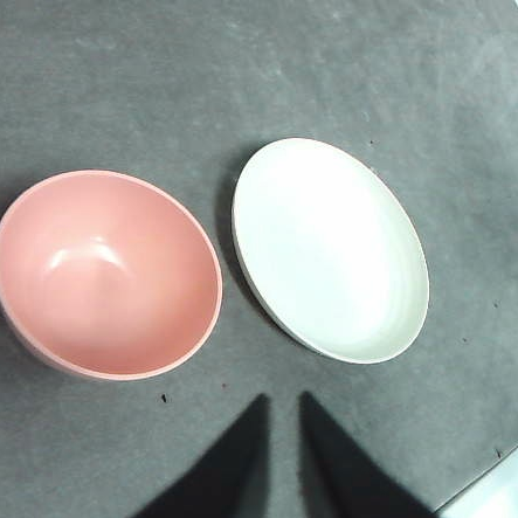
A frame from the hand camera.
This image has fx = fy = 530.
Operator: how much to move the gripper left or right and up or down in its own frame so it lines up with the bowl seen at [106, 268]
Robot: left: 11.4 cm and down: 3.9 cm
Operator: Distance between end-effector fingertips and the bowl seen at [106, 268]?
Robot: 24.4 cm
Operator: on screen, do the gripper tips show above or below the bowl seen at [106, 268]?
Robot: below
